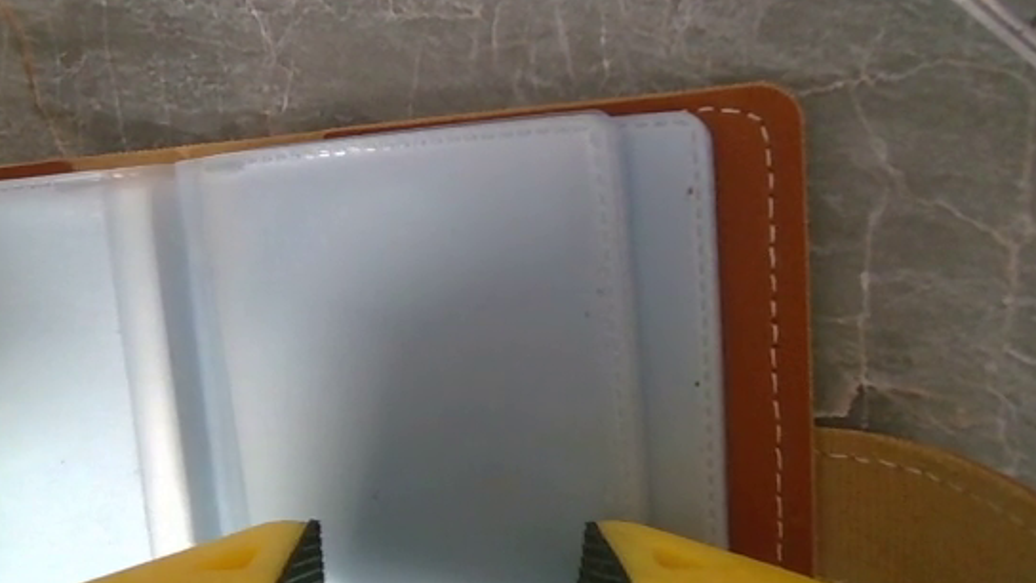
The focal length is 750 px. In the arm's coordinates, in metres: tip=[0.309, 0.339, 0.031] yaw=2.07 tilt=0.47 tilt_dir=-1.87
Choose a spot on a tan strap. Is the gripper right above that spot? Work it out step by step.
Tan strap: pixel (930, 521)
Spot straight below the gripper: (463, 541)
Error right in the image: about 0.054 m
Error up in the image: about 0.008 m
Image right, in the arm's axes = (cos(yaw), sin(yaw)) = (cos(2.07), sin(2.07)) = (-0.479, 0.878)
Image up, in the arm's axes = (-sin(yaw), cos(yaw)) = (-0.878, -0.479)
Move = error right * image right + error up * image up = 0.054 * (-0.479, 0.878) + 0.008 * (-0.878, -0.479) = (-0.033, 0.044) m
Target = tip + move = (0.309, 0.339) + (-0.033, 0.044) = (0.276, 0.383) m
Length of the move = sqrt((-0.033)^2 + 0.044^2) = 0.055 m
Lined up (within 0.02 m)? 0.055 >= 0.02, so no
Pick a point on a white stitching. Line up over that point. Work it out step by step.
White stitching: pixel (774, 303)
Spot straight below the gripper: (463, 541)
Error right in the image: about 0.036 m
Error up in the image: about 0.033 m
Image right, in the arm's axes = (cos(yaw), sin(yaw)) = (cos(2.07), sin(2.07)) = (-0.479, 0.878)
Image up, in the arm's axes = (-sin(yaw), cos(yaw)) = (-0.878, -0.479)
Move = error right * image right + error up * image up = 0.036 * (-0.479, 0.878) + 0.033 * (-0.878, -0.479) = (-0.046, 0.016) m
Target = tip + move = (0.309, 0.339) + (-0.046, 0.016) = (0.263, 0.355) m
Length of the move = sqrt((-0.046)^2 + 0.016^2) = 0.049 m
Lined up already (within 0.02 m)? 0.049 >= 0.02, so no
